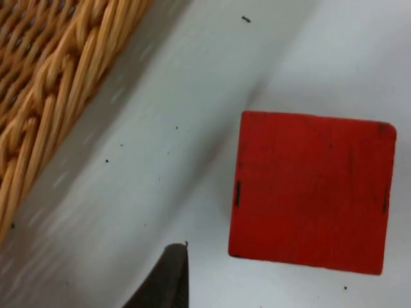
[INFO] the red cube at pixel x=312, y=193 distance to camera: 12.5 cm
[INFO] estimated width of the red cube at pixel x=312, y=193: 4.8 cm
